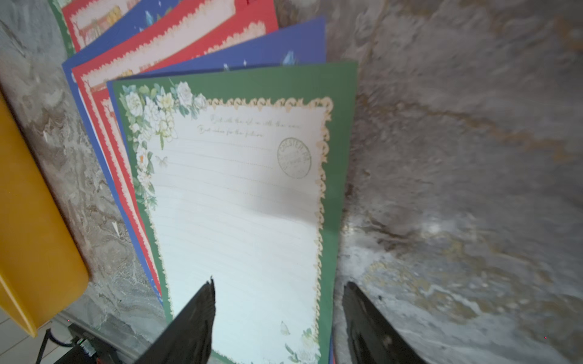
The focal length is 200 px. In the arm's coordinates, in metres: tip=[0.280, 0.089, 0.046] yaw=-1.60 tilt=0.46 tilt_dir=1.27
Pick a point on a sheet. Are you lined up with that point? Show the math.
Sheet: at (240, 153)
Where the gripper would land: (306, 247)
Offset right in the image: about -0.044 m
Offset up in the image: about 0.052 m
Image right, in the arm's axes = (cos(yaw), sin(yaw)) = (cos(-1.60), sin(-1.60)) = (-0.029, -1.000)
Image up, in the arm's axes = (-sin(yaw), cos(yaw)) = (1.000, -0.029)
Move = offset right * image right + offset up * image up = -0.044 * (-0.029, -1.000) + 0.052 * (1.000, -0.029) = (0.053, 0.042) m
New position = tip + move = (0.280, 0.089) + (0.053, 0.042) = (0.333, 0.131) m
Distance to move = sqrt(0.053^2 + 0.042^2) = 0.068 m
Lined up (within 0.02 m)? 0.068 >= 0.02, so no
